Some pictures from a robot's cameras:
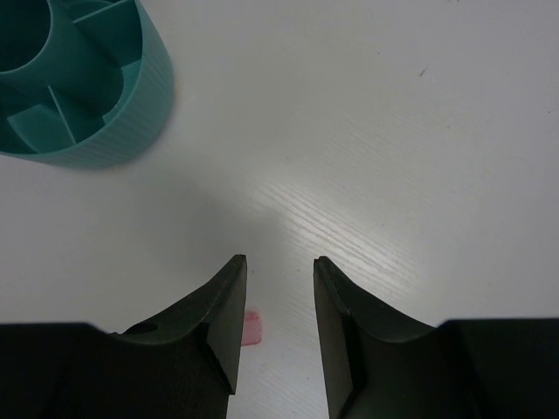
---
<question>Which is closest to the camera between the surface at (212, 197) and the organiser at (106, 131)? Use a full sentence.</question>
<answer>In the comparison between the surface at (212, 197) and the organiser at (106, 131), the closer to the camera is the organiser at (106, 131).</answer>
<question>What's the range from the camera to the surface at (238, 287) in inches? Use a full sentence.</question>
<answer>From the viewpoint of this photo, the surface at (238, 287) is 4.7 inches away.</answer>
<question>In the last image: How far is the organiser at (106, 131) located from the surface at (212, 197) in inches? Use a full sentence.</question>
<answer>Measured point to point, the organiser at (106, 131) and the surface at (212, 197) are 4.4 inches apart.</answer>
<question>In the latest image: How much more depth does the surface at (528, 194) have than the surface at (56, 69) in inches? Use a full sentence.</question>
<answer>Seen from the camera, the surface at (528, 194) lies further off than the surface at (56, 69) by about 4.5 inches.</answer>
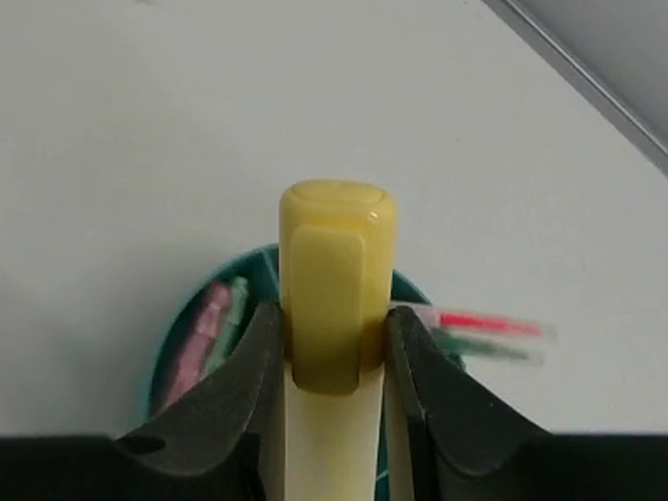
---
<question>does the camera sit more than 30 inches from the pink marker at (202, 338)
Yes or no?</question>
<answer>No</answer>
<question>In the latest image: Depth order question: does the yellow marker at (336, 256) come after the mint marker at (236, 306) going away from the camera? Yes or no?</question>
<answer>No</answer>
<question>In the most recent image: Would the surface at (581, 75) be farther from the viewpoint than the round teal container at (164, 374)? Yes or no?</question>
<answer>Yes</answer>
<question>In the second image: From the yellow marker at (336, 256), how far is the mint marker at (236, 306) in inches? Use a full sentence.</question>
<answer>The straight-line distance between the yellow marker at (336, 256) and the mint marker at (236, 306) is 6.7 inches.</answer>
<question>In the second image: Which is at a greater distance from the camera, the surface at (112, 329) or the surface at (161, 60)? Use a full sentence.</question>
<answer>Between the surface at (112, 329) and the surface at (161, 60), the more distant from the lens is the surface at (161, 60).</answer>
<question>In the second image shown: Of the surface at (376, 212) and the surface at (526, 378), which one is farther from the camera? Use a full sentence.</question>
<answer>Measured from the camera, the farther of the surface at (526, 378) and the surface at (376, 212) is the surface at (526, 378).</answer>
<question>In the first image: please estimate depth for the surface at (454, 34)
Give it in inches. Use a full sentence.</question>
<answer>The depth at the surface at (454, 34) is 12.7 inches.</answer>
